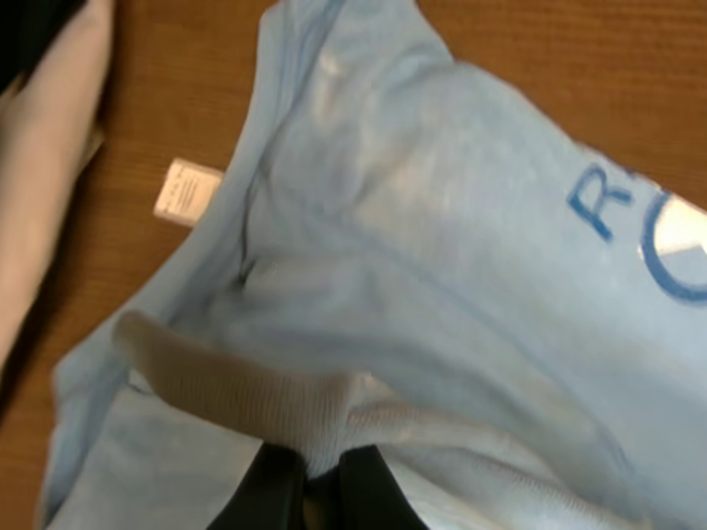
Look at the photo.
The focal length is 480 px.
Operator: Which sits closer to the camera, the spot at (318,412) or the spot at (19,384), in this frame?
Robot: the spot at (318,412)
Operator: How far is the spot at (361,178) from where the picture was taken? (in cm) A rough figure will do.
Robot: 23 centimeters
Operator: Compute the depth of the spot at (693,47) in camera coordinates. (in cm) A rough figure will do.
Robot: 26 centimeters
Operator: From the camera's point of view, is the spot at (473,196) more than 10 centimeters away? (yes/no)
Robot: yes
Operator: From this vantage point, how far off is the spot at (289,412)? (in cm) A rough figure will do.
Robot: 8 centimeters
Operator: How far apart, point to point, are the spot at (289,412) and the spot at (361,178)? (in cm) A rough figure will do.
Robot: 16 centimeters
